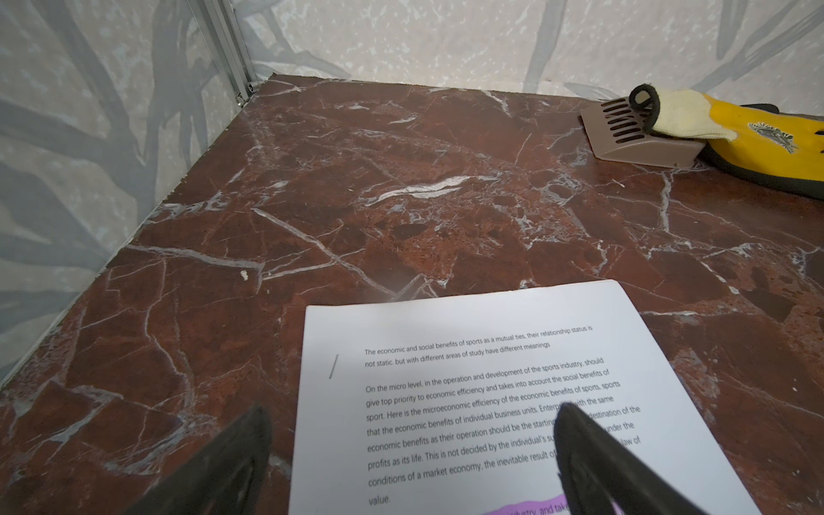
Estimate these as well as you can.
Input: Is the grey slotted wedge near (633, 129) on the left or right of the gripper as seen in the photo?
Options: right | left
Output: right
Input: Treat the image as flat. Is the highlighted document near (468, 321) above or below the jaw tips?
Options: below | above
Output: above
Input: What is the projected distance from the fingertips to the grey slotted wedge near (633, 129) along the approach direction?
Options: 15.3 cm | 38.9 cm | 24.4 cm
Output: 24.4 cm
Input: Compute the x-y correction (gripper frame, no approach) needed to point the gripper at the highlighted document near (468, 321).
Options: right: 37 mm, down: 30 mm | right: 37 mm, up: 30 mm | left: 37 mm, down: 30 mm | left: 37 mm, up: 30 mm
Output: right: 37 mm, down: 30 mm
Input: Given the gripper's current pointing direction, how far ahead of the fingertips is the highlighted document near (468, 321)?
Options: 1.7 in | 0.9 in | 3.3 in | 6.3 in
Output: 3.3 in
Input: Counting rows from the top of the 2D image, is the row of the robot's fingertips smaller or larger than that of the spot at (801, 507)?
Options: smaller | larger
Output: smaller
